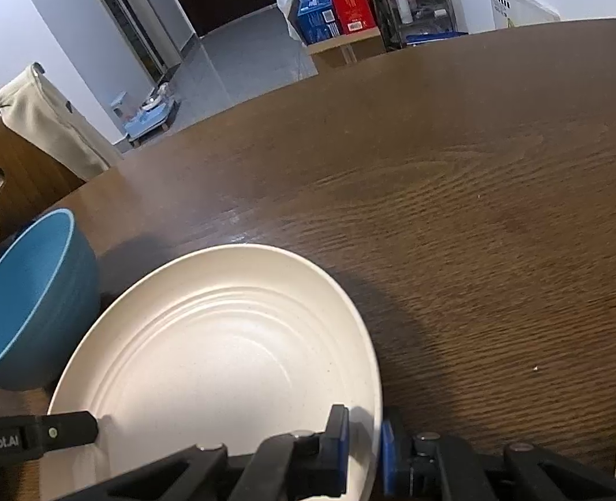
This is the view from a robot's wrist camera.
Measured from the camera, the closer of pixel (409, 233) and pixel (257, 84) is pixel (409, 233).
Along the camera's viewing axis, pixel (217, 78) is 115.4 inches out.
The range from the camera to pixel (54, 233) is 12.1 inches.
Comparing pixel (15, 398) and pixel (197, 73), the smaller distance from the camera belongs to pixel (15, 398).
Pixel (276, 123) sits 15.2 inches from the camera.
